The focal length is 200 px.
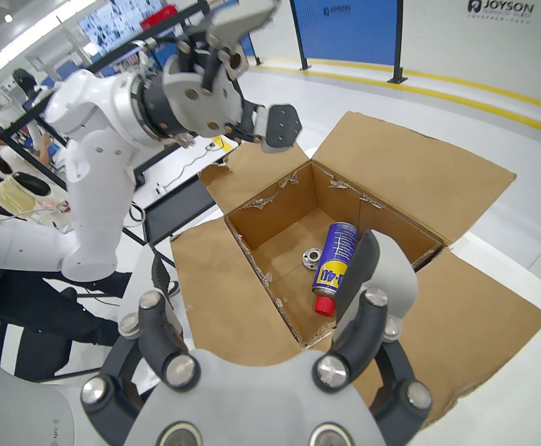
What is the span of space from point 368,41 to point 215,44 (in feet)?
8.596

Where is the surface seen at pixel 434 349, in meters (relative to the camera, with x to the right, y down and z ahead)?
(0.176, 0.133, 0.203)

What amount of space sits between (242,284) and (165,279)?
23.4 cm

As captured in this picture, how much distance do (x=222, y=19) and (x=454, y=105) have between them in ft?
7.175

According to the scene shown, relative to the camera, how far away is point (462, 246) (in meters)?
0.393

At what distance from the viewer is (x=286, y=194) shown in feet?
1.617

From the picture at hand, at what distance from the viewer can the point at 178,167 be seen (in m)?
1.997

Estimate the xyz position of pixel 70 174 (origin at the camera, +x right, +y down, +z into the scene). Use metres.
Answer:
(-0.242, -0.059, 0.241)

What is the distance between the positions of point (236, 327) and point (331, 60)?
300.4 cm

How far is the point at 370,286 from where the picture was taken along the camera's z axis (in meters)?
0.082

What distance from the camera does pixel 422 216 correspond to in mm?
290

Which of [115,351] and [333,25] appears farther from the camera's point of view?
[333,25]

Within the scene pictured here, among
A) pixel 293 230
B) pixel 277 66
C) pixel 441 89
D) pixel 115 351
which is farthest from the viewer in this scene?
pixel 277 66

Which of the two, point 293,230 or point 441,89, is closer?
point 293,230

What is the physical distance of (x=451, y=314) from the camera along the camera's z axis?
215 millimetres

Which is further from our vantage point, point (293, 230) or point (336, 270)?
point (293, 230)

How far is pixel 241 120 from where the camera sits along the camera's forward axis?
22.5cm

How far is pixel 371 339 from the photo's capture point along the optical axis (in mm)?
68

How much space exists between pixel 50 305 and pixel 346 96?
261.9cm

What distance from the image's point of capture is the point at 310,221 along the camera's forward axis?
551mm

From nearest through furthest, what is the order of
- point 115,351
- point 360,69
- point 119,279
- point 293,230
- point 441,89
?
1. point 115,351
2. point 293,230
3. point 119,279
4. point 441,89
5. point 360,69

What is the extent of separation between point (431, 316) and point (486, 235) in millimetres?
1094

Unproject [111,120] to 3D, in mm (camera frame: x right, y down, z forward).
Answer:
(-161, -106, 203)
